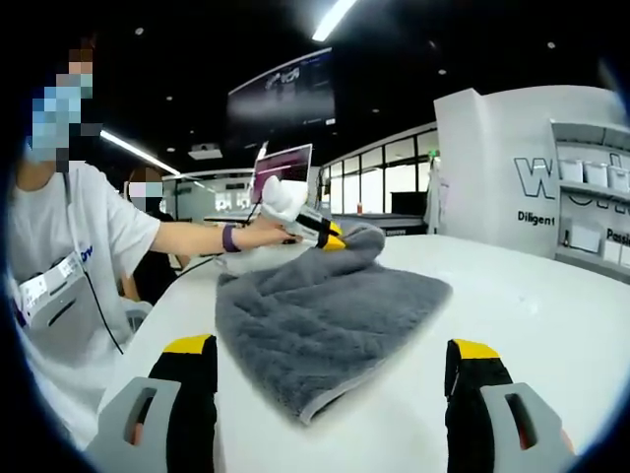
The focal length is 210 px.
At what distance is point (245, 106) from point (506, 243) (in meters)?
2.781

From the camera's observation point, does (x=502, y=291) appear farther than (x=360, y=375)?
Yes

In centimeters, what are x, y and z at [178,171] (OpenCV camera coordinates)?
(-455.4, -227.3, 487.3)

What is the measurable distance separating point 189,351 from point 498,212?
2780 mm

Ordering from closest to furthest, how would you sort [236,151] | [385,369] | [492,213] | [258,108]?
1. [385,369]
2. [258,108]
3. [236,151]
4. [492,213]

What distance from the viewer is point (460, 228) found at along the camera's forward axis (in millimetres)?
2276

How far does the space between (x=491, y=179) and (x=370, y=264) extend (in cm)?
244.8

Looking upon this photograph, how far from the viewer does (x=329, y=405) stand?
5.03 inches

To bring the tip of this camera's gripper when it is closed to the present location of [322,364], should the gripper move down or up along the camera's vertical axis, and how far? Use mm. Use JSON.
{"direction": "down", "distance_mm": 49}

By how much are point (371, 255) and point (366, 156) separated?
5.204 meters

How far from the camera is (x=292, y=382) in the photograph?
136 mm

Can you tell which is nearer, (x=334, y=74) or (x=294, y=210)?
(x=294, y=210)

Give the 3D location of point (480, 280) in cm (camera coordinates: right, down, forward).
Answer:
(34.0, 7.6, 36.8)

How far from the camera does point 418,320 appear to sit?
9.09 inches

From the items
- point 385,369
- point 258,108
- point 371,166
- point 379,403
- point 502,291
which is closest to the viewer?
point 379,403

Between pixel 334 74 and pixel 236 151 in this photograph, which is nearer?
pixel 334 74

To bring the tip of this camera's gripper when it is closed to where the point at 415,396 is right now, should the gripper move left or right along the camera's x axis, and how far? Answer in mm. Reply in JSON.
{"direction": "right", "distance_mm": 61}

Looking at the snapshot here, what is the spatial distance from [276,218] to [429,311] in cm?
28.4

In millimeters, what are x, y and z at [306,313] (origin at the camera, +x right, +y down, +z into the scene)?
(-27, 86, 256)

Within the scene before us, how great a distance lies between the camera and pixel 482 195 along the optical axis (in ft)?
6.412

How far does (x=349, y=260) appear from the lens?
418 mm

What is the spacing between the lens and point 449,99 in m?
1.948

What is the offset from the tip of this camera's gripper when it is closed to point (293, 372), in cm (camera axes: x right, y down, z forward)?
(-3.9, 4.9, 2.0)

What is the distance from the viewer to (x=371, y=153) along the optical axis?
477.3 centimetres

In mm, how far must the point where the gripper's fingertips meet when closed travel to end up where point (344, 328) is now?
101

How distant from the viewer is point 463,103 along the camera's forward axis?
1.789 m

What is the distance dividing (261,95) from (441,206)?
246.5 cm
